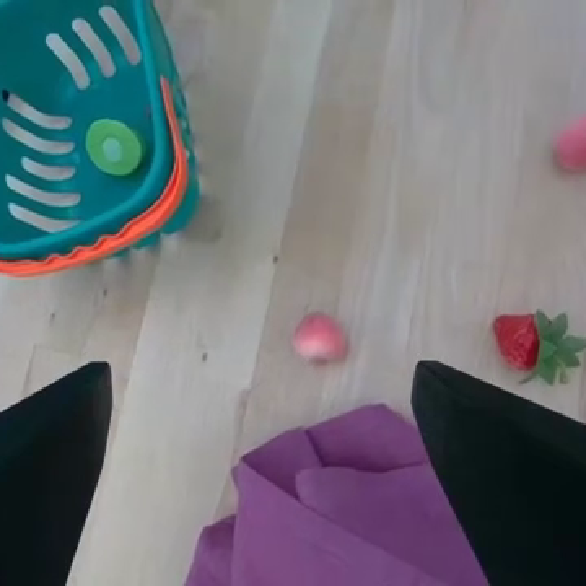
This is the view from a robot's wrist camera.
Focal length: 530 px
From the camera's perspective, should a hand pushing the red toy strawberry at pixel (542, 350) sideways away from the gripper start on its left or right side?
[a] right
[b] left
b
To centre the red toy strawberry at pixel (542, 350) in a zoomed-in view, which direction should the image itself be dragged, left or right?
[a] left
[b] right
a
